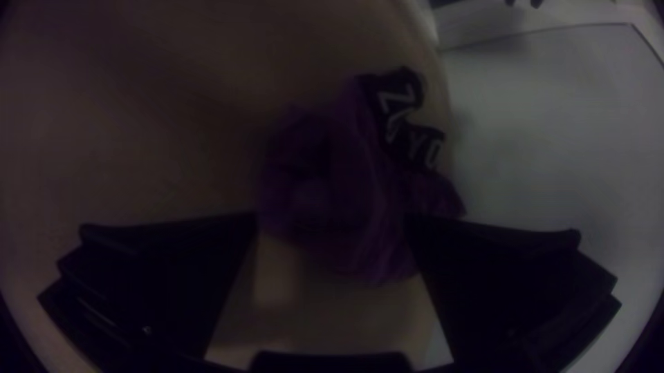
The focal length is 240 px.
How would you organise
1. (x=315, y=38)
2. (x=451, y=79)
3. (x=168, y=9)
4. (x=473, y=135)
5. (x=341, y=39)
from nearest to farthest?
(x=168, y=9) < (x=315, y=38) < (x=341, y=39) < (x=473, y=135) < (x=451, y=79)

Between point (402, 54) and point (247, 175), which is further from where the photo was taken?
point (402, 54)

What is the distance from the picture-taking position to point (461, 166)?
64.0 cm

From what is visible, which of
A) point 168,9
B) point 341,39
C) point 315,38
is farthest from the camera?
point 341,39

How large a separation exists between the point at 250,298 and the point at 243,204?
0.052 m

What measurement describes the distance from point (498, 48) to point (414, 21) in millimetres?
585

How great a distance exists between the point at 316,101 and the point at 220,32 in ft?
0.276

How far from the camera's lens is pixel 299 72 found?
158 millimetres

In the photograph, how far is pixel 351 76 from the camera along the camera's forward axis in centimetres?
21.2

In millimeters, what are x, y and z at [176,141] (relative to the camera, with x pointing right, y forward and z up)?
(-70, 91, 7)

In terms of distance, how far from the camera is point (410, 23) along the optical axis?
43.3 cm

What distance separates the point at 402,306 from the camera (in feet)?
0.817

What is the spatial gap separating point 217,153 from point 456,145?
73.6cm

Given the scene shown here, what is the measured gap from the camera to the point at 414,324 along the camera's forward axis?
287mm

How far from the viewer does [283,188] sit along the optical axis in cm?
12.7

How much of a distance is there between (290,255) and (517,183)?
0.638m

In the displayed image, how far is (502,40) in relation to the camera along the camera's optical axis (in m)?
0.745

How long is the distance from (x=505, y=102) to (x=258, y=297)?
83.7cm

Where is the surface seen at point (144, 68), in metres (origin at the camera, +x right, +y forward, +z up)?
(-0.086, 0.077, 0.041)

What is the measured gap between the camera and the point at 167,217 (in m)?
0.083

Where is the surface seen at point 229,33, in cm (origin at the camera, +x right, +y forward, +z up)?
(-6.0, 11.5, 7.3)

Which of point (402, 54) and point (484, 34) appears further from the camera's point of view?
point (484, 34)
